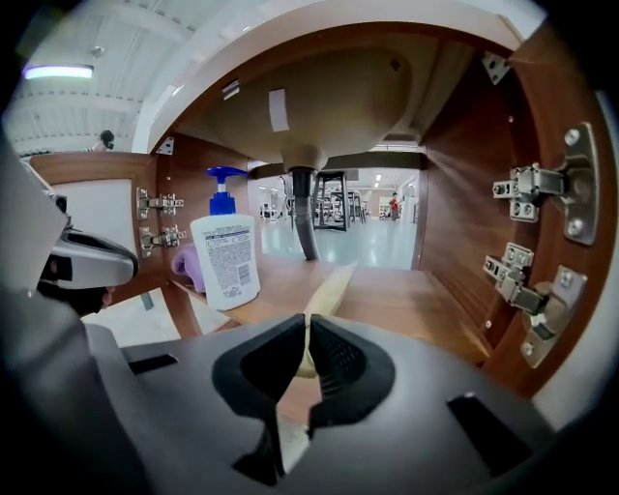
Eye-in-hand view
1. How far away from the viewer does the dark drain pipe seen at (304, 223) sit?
Maybe 0.287 m.
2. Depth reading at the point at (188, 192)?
Looks like 0.289 m.
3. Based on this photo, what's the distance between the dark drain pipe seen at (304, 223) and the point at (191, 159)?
approx 0.338 m
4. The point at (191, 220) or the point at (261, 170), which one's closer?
I'd say the point at (191, 220).
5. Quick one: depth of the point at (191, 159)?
Somewhere near 0.278 m.
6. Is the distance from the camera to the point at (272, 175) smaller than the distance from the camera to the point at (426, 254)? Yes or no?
no
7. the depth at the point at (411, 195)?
Depth: 4.914 m.
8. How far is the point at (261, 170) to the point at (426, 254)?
0.579 m
